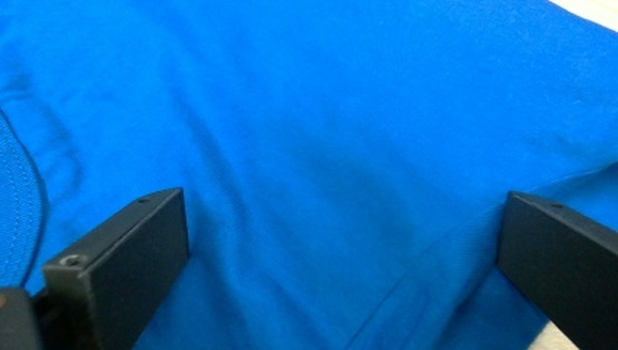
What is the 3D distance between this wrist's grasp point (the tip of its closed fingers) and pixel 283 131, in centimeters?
2.8

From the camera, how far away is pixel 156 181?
0.110 meters

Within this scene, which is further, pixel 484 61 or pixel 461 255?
pixel 484 61

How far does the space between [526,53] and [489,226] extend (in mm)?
73

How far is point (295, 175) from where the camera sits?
0.338 feet

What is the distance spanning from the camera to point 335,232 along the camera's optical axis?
9.6cm

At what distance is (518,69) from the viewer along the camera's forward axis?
11.7cm

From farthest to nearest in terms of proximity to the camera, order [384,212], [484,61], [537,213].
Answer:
1. [484,61]
2. [384,212]
3. [537,213]

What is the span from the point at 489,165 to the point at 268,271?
0.075m

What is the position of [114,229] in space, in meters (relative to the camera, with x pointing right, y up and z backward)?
(-0.040, -0.011, -0.066)

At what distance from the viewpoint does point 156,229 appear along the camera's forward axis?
2.89 inches

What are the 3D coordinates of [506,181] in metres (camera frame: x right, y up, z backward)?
(0.060, -0.002, -0.096)

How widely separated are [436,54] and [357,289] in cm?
9.7

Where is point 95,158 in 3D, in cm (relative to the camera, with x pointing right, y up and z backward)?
(-7.9, 0.6, -11.6)

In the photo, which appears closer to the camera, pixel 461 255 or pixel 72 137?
pixel 461 255

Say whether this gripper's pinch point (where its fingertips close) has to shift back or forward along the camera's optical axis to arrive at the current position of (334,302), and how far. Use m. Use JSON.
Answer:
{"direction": "back", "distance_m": 0.024}

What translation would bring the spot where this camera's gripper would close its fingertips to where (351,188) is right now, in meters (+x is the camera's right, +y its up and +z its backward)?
(0.005, 0.002, 0.012)

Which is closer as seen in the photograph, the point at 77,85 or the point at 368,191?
the point at 368,191

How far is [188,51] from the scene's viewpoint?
139mm

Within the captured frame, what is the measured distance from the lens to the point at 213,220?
99mm

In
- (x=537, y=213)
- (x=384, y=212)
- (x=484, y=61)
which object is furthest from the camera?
(x=484, y=61)

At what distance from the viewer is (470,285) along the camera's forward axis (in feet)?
0.278

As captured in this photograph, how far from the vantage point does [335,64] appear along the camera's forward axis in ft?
0.429

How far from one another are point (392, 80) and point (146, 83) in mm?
103

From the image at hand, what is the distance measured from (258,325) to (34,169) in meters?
0.097

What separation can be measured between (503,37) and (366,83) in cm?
5.6

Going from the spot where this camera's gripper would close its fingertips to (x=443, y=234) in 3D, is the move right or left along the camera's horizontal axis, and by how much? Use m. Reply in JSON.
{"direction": "right", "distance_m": 0.030}
